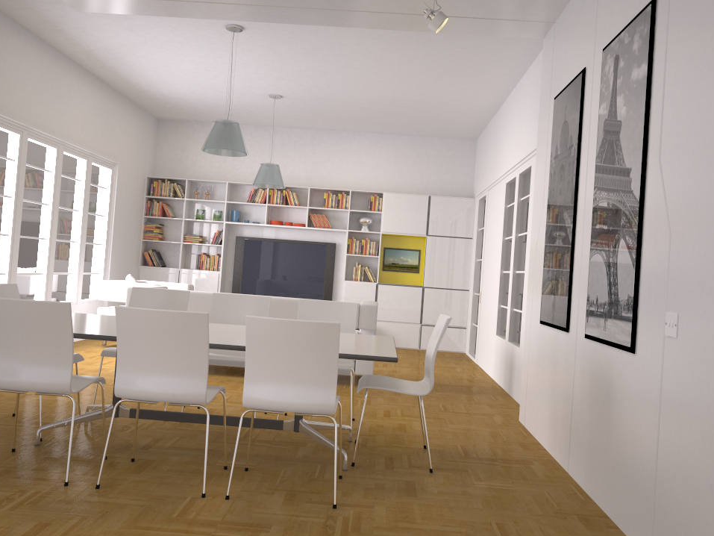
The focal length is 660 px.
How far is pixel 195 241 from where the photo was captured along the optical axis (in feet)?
35.4

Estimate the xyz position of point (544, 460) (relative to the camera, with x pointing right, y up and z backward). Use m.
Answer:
(1.27, -1.30, -4.50)

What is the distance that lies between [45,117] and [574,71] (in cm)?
583

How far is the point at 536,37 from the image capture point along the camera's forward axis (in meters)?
5.72

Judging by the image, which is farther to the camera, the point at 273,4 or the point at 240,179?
the point at 240,179

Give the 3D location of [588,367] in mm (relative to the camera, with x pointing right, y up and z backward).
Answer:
(1383, -595, -3962)

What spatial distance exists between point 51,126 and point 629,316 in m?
6.80

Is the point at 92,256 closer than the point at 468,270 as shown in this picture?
Yes

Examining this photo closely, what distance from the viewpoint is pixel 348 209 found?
419 inches

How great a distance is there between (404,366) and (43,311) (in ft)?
18.8

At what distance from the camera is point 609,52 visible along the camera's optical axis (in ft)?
12.7

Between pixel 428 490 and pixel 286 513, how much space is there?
884mm

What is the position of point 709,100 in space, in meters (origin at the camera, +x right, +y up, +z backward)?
(1.43, 0.68, -2.65)

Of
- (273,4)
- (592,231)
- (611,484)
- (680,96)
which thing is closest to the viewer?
(680,96)

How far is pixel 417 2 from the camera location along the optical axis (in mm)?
5160

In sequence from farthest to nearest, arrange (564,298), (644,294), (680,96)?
(564,298)
(644,294)
(680,96)

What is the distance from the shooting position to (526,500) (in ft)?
11.9

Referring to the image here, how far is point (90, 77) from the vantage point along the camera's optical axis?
8.53 m

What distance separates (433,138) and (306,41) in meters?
4.59

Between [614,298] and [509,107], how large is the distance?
505 centimetres

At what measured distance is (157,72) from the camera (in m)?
8.32

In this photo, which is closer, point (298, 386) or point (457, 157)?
point (298, 386)

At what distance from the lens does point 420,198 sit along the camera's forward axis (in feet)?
34.8
